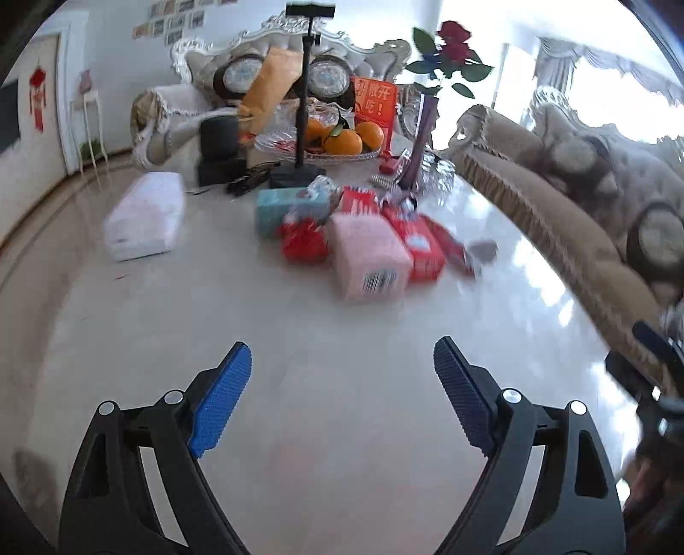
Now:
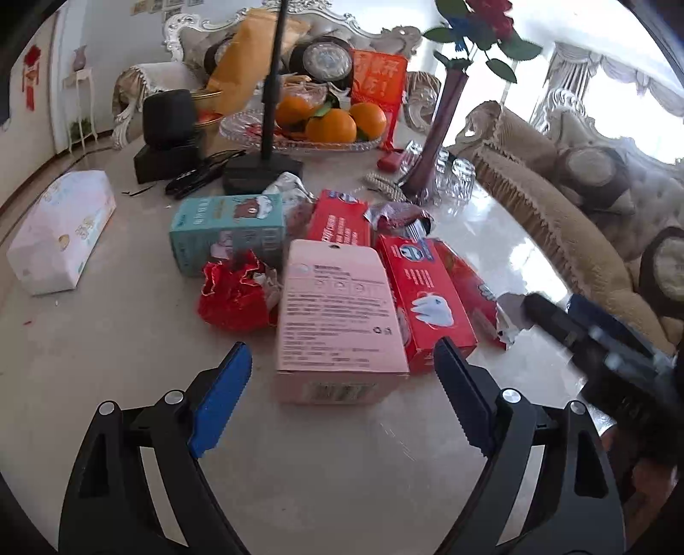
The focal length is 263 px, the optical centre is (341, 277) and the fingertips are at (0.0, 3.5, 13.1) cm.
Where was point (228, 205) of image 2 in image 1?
[290, 191]
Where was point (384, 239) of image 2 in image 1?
[387, 211]
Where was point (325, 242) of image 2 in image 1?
[353, 212]
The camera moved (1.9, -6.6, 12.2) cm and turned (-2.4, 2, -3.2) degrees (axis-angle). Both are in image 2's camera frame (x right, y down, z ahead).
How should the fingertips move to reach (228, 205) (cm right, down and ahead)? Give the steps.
Match in image 1: (290, 191)
Lens distortion: too large to triangulate
Depth ≈ 17.9 cm
Right of the camera ≈ -8.5 cm
Down from the camera ≈ -5.4 cm
Offset = (right, down, depth) - fingertips = (-8.5, -5.4, 17.9) - (0.0, 3.5, 13.1) = (-8.5, -8.9, 4.8) cm
Would the fingertips close on that exact spot? no
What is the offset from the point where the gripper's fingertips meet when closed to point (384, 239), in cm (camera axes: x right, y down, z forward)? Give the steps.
Match in image 1: (387, 211)
Lens distortion: too large to triangulate
Depth ≈ 20.4 cm
Right of the camera = (x - centre x) · depth / focal length = (384 - 341) · 20.4 / 263 = 3.3 cm
Down from the camera = (y - centre y) · depth / focal length = (239 - 277) · 20.4 / 263 = -2.9 cm
Offset = (right, down, depth) - fingertips = (3.3, -2.9, 20.4) - (0.0, 3.5, 13.1) = (3.3, -6.4, 7.3) cm
Would the fingertips close on that exact spot? no
